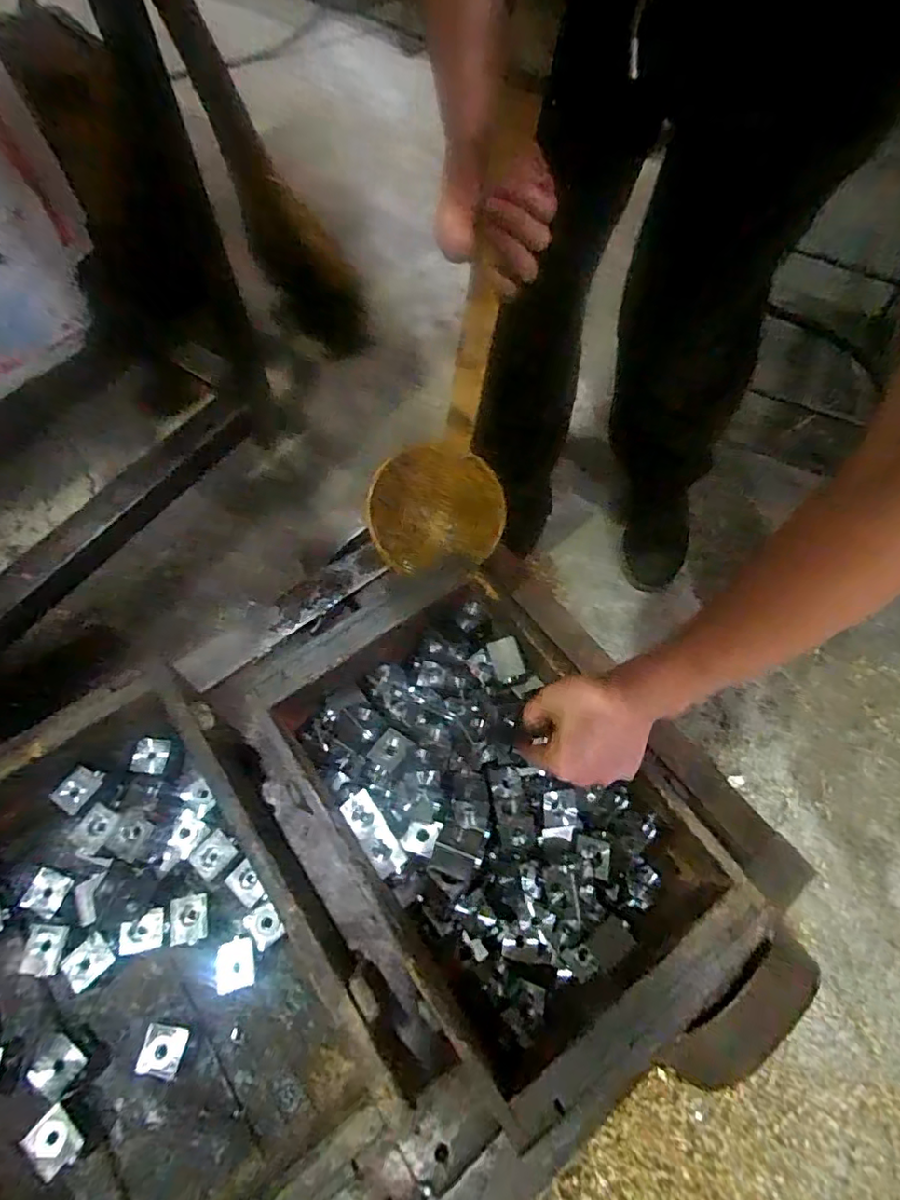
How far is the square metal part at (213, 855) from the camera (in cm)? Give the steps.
Edge pixels: (231, 838), (196, 873)
Real size: about 4.4 cm
Apparent size = sqrt((231 - 196)^2 + (873 - 838)^2) = 49 px
Focal length: about 570 px
Distance = focal length * real size / apparent size = 570 * 4.4 / 49 = 51.2 cm
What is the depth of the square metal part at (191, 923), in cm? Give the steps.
Edge pixels: (189, 894), (189, 946)
Real size: about 4.4 cm
Apparent size = 946 - 894 = 52 px
Distance = focal length * real size / apparent size = 570 * 4.4 / 52 = 48.2 cm
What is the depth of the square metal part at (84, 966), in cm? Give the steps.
Edge pixels: (67, 982), (109, 943)
Real size: about 4.7 cm
Apparent size = sqrt((109 - 67)^2 + (982 - 943)^2) = 57 px
Distance = focal length * real size / apparent size = 570 * 4.7 / 57 = 47.0 cm
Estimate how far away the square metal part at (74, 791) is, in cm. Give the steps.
Edge pixels: (99, 771), (63, 812)
Real size: about 4.7 cm
Apparent size = sqrt((99 - 63)^2 + (812 - 771)^2) = 55 px
Distance = focal length * real size / apparent size = 570 * 4.7 / 55 = 48.7 cm
